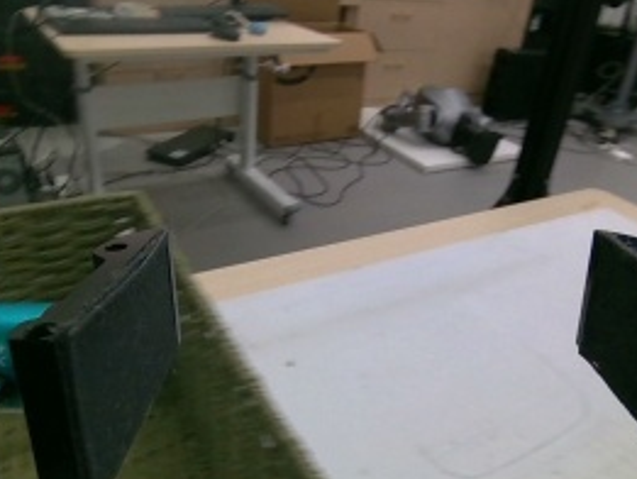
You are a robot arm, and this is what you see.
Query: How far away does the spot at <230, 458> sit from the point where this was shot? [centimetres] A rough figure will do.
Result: 25 cm.
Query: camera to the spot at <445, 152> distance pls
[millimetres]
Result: 2588 mm.
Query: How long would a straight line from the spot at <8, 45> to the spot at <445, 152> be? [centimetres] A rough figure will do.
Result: 205 cm.
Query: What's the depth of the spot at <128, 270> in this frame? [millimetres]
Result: 80 mm.
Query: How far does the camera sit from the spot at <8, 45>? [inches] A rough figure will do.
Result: 92 in.
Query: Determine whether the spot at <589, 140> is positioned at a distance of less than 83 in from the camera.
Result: Nope.
